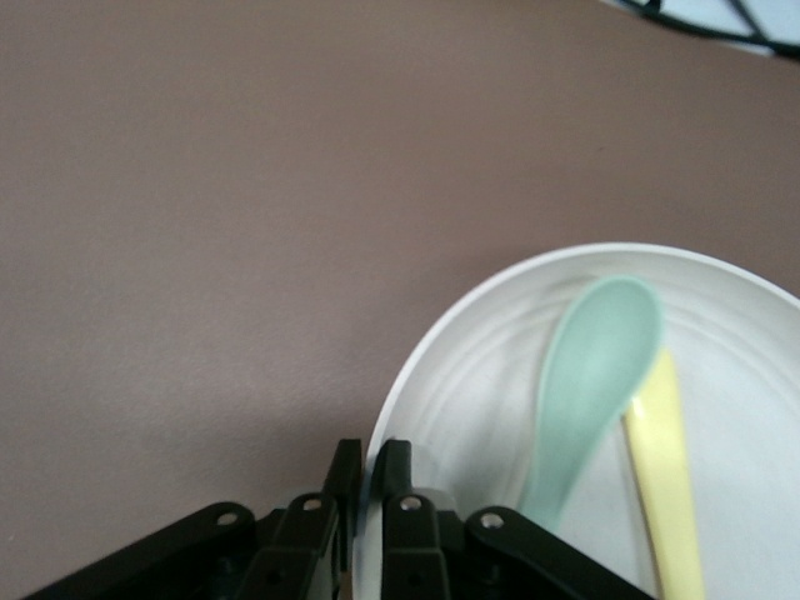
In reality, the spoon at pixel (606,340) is 3.4cm wide.
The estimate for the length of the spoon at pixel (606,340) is 9.0cm.
